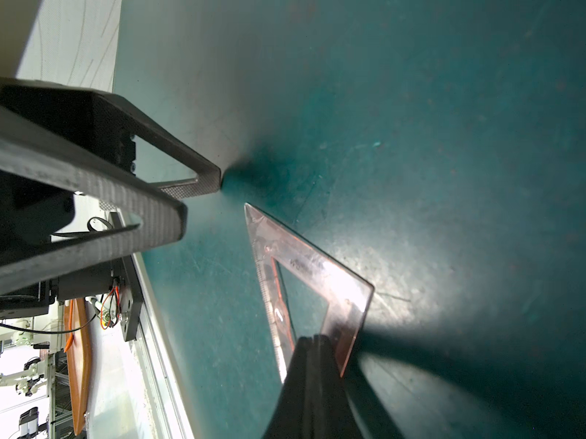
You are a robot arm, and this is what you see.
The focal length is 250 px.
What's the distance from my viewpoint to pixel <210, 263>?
Approximately 167 mm.
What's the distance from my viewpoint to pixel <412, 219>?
Approximately 78 mm.
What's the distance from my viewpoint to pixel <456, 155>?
Approximately 69 mm.
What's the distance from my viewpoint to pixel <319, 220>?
Approximately 104 mm.
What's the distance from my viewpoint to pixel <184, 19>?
Approximately 205 mm.
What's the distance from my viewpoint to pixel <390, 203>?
Approximately 83 mm.
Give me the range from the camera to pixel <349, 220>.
It's 94 mm away.
